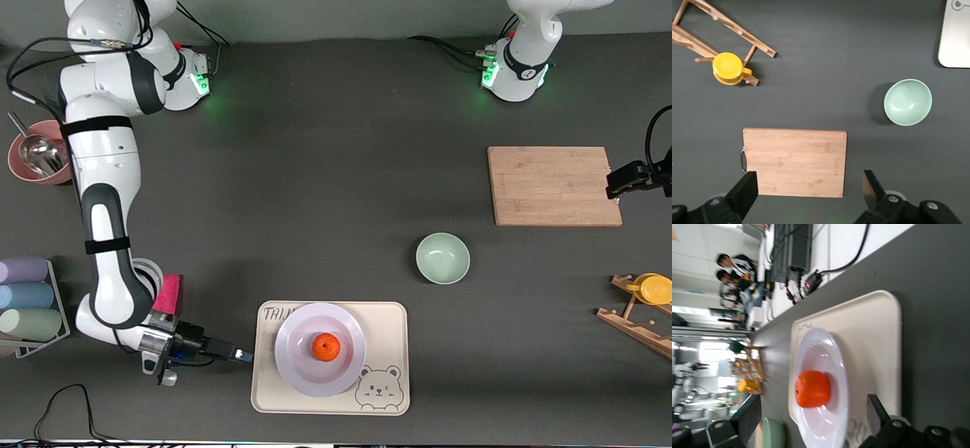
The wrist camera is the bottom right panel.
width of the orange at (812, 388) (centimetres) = 6.6
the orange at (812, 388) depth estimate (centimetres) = 31.4
